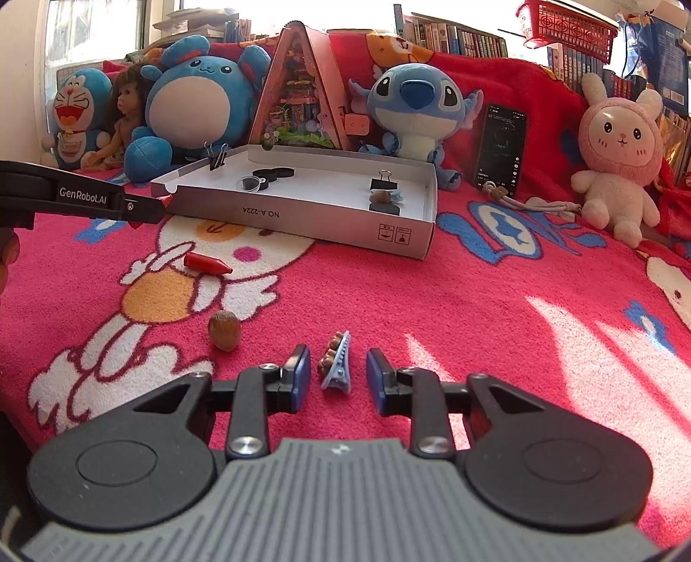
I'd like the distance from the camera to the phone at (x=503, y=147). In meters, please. 0.47
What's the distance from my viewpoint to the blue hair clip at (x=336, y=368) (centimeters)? 16
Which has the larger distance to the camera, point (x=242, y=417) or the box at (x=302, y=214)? box at (x=302, y=214)
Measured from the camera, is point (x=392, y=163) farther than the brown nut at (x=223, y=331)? yes
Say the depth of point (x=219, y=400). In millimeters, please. 85
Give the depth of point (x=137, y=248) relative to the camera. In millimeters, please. 259
